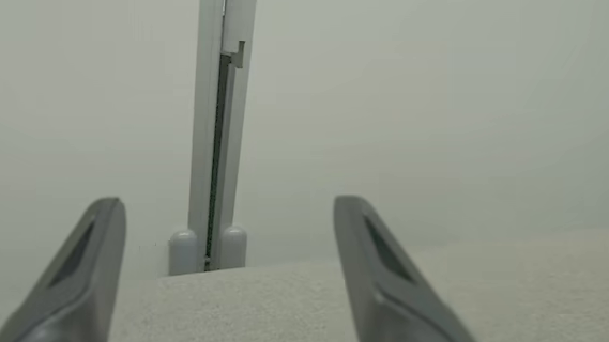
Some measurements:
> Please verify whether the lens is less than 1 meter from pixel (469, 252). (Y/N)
Y.
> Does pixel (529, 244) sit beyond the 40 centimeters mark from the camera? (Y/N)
Y.
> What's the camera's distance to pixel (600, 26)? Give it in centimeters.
~88.7 centimeters.
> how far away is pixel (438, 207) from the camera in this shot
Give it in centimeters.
~89.9 centimeters.
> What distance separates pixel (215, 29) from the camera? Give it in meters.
~0.638 meters.
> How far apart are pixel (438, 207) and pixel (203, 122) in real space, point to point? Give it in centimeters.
~43.5 centimeters.
